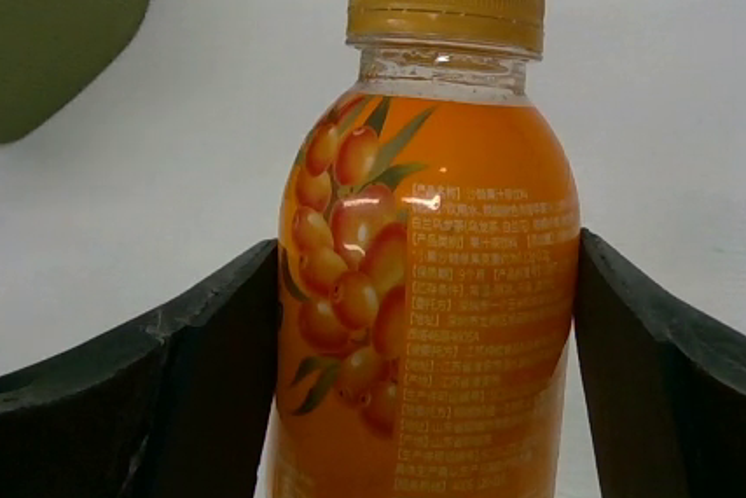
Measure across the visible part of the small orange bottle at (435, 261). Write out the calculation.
Physical size ≈ 5.4 cm
Edges: (282, 254), (575, 269)
Size in pixels = √((575 − 282)² + (269 − 254)²) = 293 px
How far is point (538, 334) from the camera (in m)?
0.121
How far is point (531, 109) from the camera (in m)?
0.135
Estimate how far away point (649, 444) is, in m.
0.088
